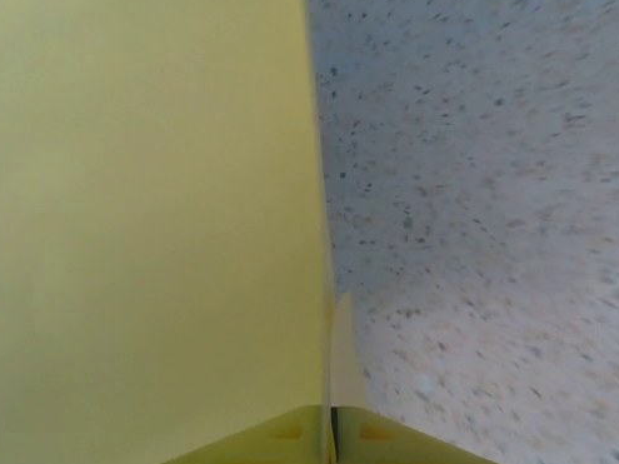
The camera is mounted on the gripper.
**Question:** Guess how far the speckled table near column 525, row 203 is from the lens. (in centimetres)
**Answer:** 19.3 centimetres.

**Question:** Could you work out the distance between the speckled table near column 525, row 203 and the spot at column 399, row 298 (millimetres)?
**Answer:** 65 millimetres.

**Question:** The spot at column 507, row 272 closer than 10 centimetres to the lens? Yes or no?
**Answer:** No.

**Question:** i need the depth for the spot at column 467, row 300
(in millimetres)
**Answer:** 197 millimetres.

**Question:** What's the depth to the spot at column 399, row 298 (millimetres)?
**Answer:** 209 millimetres.

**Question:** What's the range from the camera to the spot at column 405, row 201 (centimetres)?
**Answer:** 21.4 centimetres.

